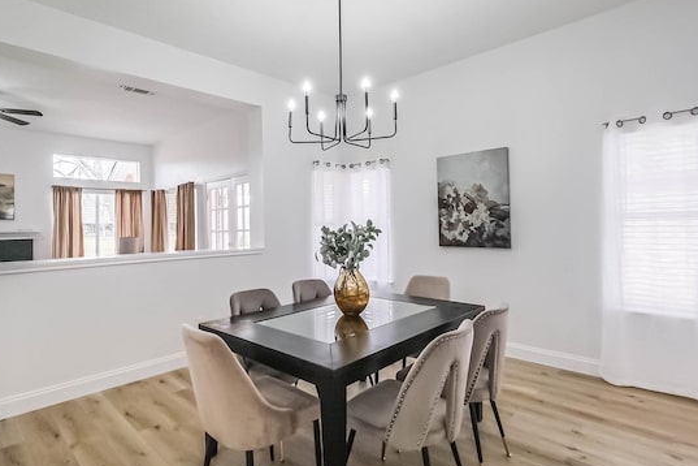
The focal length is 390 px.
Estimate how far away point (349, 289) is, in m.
2.299
